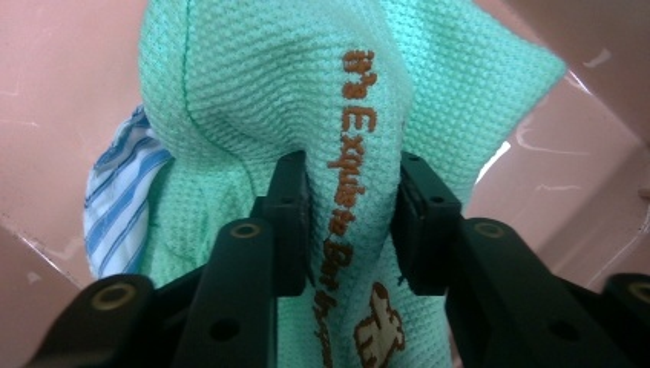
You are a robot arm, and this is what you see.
[INFO] the pink bin wall located at column 62, row 92 distance from lens: 12 centimetres.
